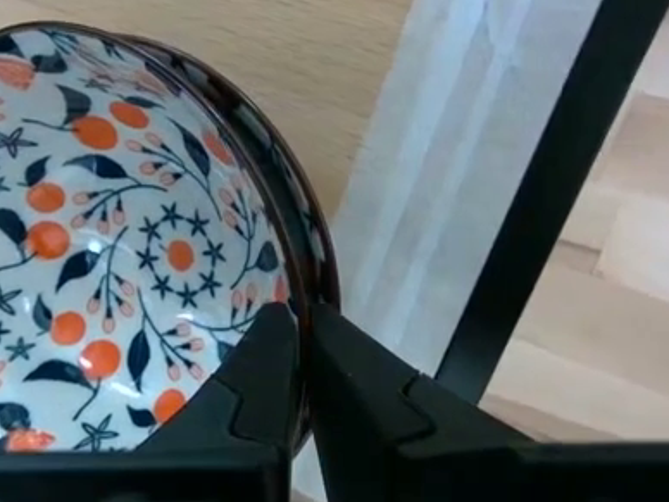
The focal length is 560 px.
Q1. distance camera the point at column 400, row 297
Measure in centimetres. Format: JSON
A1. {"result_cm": 17.2}

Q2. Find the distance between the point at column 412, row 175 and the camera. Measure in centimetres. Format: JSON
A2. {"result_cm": 16.6}

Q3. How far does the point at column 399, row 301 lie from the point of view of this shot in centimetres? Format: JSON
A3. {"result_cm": 17.3}

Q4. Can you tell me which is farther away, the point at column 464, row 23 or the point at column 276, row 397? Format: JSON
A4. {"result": "point at column 464, row 23"}

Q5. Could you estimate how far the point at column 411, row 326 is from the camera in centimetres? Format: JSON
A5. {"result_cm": 17.3}

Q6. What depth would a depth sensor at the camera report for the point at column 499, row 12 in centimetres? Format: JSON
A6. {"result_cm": 15.3}

